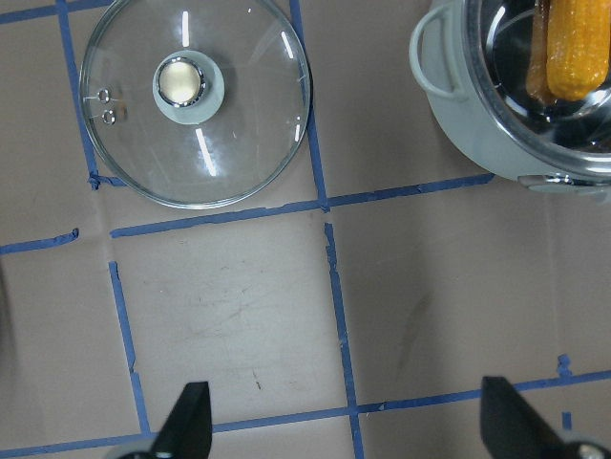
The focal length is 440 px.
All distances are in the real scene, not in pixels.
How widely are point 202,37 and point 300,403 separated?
0.414 metres

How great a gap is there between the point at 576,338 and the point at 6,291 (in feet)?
2.105

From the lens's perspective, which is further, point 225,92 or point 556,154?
point 225,92

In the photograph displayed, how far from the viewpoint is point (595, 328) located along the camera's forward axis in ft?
1.607

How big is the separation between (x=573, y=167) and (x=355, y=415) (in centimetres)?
34.5

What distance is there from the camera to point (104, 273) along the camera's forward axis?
492 millimetres

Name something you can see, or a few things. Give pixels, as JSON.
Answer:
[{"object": "glass lid", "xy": [240, 142]}]

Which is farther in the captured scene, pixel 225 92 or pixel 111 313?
pixel 111 313

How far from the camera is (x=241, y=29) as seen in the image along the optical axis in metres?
0.458

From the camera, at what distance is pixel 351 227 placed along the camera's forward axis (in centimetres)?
48.2

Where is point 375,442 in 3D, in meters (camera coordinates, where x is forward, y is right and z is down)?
(0.511, 0.076, 0.247)

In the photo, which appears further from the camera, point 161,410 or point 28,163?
point 161,410

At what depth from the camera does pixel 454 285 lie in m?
0.487

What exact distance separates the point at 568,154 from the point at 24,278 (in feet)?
1.815

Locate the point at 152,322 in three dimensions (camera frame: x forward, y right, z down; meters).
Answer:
(0.498, -0.177, 0.106)

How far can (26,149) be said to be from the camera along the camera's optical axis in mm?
476

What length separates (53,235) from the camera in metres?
0.487

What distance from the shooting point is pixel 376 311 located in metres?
0.492
